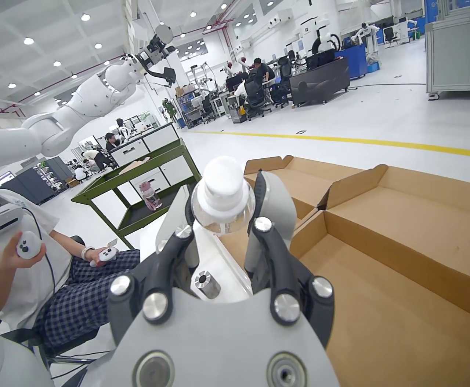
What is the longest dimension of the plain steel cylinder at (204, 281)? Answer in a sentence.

The estimate for the length of the plain steel cylinder at (204, 281) is 61mm.

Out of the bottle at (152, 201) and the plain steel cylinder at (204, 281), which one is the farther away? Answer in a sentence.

Of the bottle at (152, 201) and the plain steel cylinder at (204, 281), the more distant from the viewpoint is the bottle.

